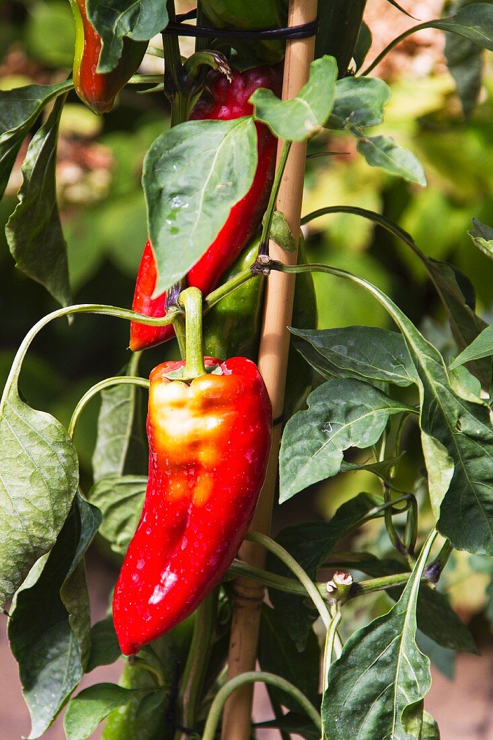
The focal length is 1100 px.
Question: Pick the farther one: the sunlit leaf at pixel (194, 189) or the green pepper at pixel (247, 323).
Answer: The green pepper is farther.

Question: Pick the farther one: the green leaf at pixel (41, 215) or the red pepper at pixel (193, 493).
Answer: The green leaf is farther.

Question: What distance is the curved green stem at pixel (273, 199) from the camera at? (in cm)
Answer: That's 48.3 cm.

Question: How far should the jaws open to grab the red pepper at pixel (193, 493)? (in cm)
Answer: Best guess: 4.9 cm.

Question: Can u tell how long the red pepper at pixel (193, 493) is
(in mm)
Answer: Around 139 mm, longest side.

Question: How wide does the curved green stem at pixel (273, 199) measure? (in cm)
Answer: 0.3 cm or so.

